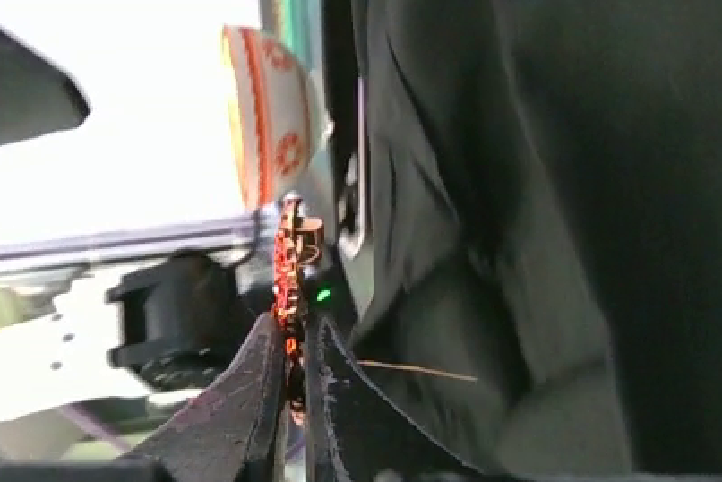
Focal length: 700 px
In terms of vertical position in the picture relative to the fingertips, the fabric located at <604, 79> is further up.
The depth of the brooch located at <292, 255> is 14.0 cm.
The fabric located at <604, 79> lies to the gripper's right.
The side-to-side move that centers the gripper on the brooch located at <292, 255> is 0.1 cm left.
